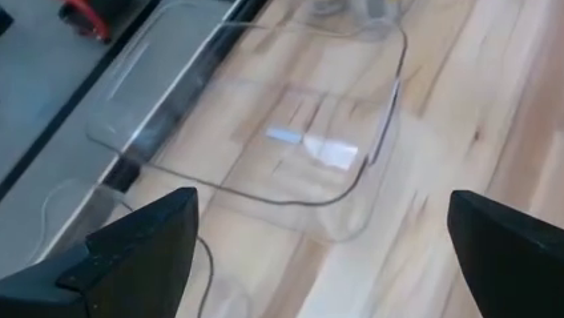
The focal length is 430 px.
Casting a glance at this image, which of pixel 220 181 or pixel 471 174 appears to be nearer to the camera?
pixel 471 174

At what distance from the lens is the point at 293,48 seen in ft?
1.643

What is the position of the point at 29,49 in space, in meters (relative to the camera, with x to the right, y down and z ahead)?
(-1.285, -0.556, 2.163)

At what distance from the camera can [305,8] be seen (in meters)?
0.512

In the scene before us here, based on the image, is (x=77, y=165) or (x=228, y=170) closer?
(x=228, y=170)

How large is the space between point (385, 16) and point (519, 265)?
1.384ft

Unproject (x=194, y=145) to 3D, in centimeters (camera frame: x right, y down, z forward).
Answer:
(-9.5, -1.5, 47.0)

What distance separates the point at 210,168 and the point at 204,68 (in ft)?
0.428

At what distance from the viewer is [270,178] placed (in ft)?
1.392

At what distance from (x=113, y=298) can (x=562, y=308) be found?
0.071 metres

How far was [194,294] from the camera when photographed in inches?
15.33

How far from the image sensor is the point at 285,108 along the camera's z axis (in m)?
0.461

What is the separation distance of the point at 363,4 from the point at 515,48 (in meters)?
0.158

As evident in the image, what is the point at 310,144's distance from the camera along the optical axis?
1.414 feet

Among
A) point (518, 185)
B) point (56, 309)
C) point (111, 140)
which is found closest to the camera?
point (56, 309)

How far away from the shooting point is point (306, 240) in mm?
384

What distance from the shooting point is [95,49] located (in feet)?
6.588

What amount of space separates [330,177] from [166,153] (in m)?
0.186

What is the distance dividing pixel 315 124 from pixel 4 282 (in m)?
0.388

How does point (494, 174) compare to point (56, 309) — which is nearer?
point (56, 309)

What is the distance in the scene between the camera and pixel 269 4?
21.63 inches

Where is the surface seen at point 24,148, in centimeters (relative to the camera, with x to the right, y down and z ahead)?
(-108.9, -4.6, 181.9)

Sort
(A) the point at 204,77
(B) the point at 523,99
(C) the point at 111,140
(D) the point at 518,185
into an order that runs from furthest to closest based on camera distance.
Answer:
(A) the point at 204,77 → (C) the point at 111,140 → (B) the point at 523,99 → (D) the point at 518,185
